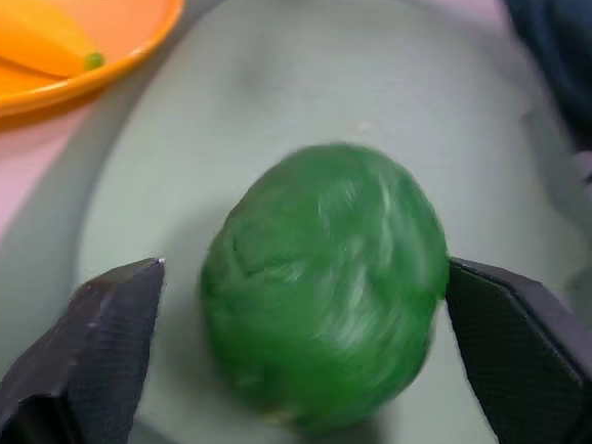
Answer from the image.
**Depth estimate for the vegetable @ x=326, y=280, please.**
About 7.5 cm

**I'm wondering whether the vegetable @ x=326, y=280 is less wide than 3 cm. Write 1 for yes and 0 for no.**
0

